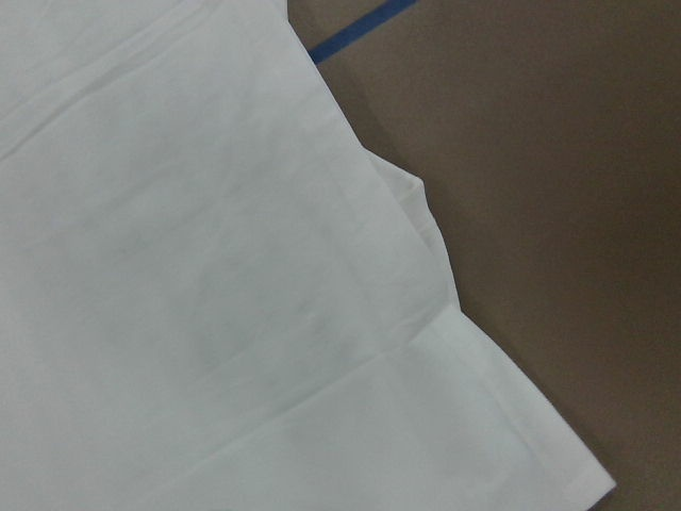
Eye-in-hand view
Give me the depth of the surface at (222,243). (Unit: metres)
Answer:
0.288 metres.
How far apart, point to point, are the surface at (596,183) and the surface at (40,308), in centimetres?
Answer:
That's roughly 33.3 centimetres.
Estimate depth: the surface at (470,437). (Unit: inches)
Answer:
I'd estimate 10.3 inches.
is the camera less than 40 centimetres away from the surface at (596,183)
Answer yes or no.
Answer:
yes
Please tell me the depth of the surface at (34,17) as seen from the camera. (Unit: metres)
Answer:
I'd estimate 0.314 metres.
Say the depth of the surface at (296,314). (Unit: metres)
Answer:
Maybe 0.279 metres.
